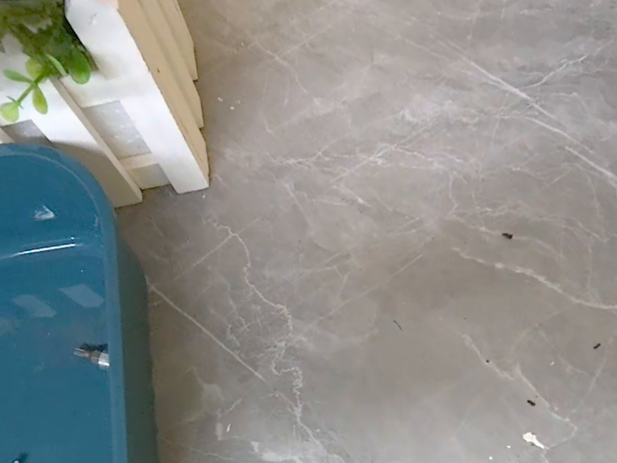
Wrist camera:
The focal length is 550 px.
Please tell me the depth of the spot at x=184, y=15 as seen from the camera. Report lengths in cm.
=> 36.1 cm
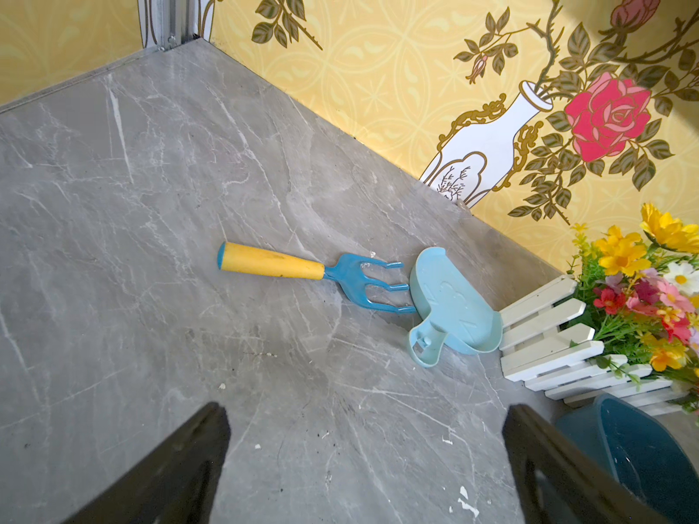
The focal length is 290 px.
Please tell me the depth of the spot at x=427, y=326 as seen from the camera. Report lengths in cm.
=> 32.5 cm
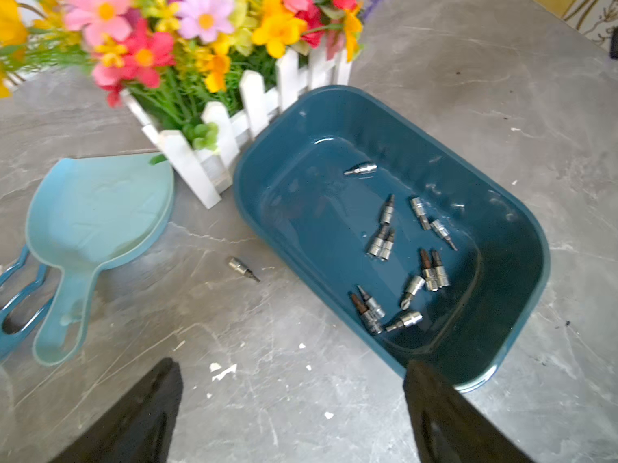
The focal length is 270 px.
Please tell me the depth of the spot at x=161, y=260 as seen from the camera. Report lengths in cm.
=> 27.2 cm
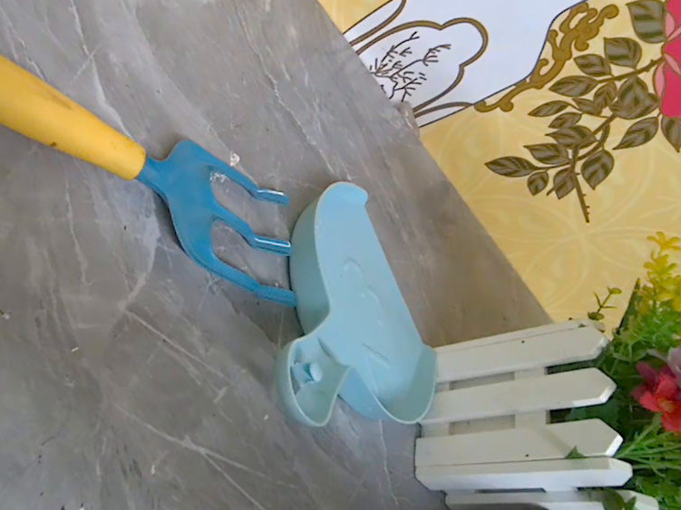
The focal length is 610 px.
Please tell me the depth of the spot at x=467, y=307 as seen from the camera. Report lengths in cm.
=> 57.4 cm
